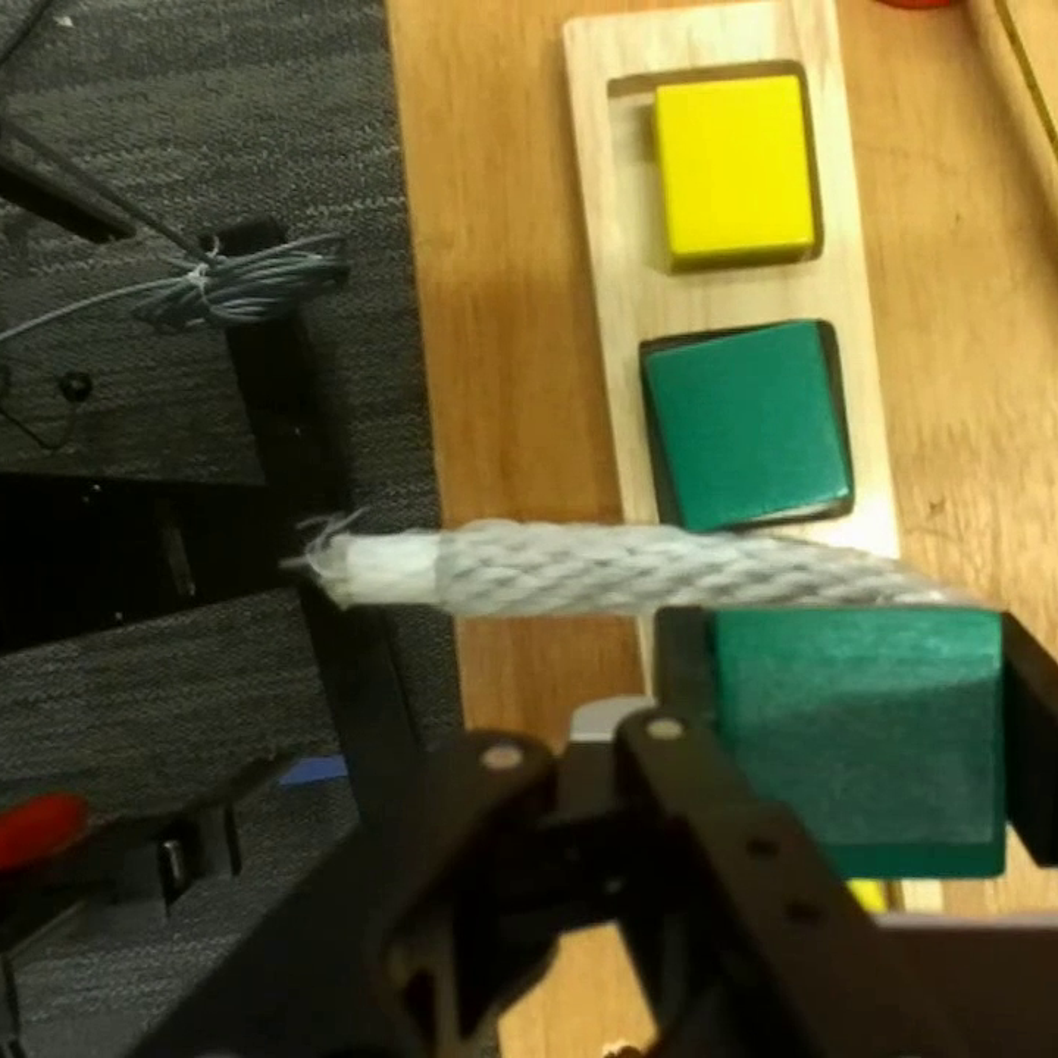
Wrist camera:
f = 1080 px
[INFO] straight-line distance the yellow block seen at [729, 122] to the green square block seen at [858, 688] (centimeters): 11.5
[INFO] the yellow block seen at [729, 122] - width (centimeters): 2.9
